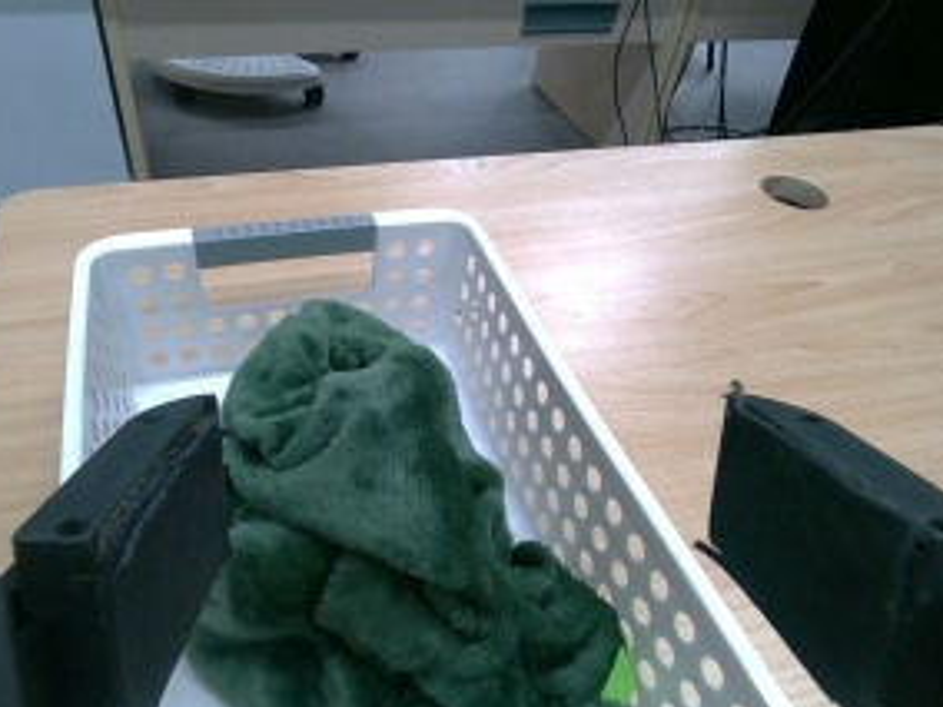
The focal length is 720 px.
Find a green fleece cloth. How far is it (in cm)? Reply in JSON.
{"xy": [406, 642], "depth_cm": 20.1}
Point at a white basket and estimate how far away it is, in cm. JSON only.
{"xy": [157, 343], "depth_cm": 32.9}
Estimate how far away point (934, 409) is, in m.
0.373
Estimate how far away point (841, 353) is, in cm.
40.1
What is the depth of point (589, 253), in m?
0.451
